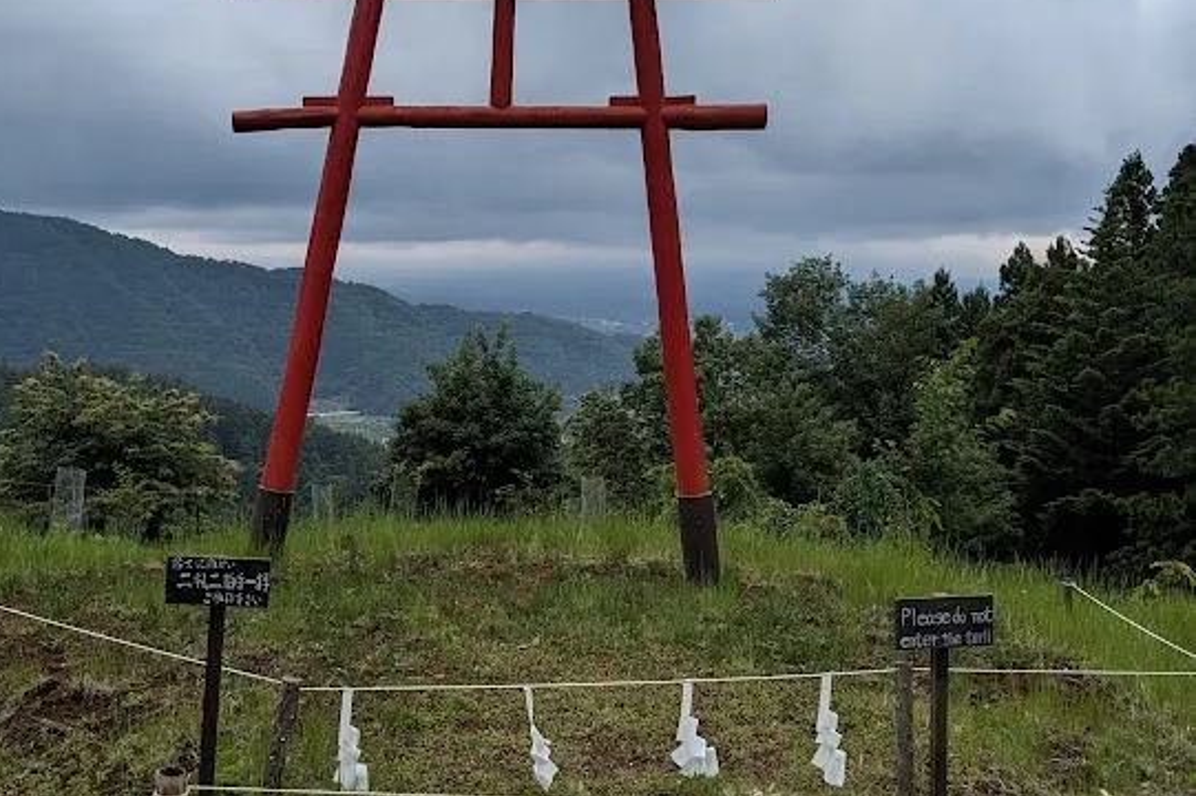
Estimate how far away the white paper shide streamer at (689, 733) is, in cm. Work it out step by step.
Edge pixels: (685, 680), (706, 778)
Real size ≈ 41.6 cm
Apparent size = sqrt((706 - 685)^2 + (778 - 680)^2) = 100 px
Focal length ≈ 1230 px
Distance = focal length * real size / apparent size = 1230 * 41.6 / 100 = 511.7 cm
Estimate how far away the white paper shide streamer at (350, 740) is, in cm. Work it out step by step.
Edge pixels: (351, 689), (351, 792)
Real size ≈ 41.0 cm
Apparent size = 792 - 689 = 103 px
Distance = focal length * real size / apparent size = 1230 * 41.0 / 103 = 489.6 cm
